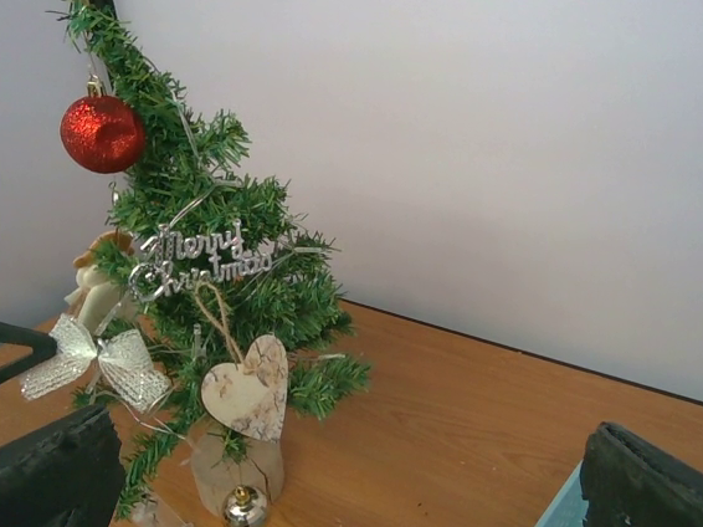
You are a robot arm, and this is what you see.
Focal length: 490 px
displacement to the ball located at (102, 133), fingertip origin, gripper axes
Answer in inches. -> 6.2 to the left, 0.4 up, 9.1 forward
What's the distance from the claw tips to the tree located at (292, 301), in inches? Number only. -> 11.5
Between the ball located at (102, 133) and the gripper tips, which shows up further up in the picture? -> the ball located at (102, 133)
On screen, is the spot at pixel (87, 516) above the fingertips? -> no
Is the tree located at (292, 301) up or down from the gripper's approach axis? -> down
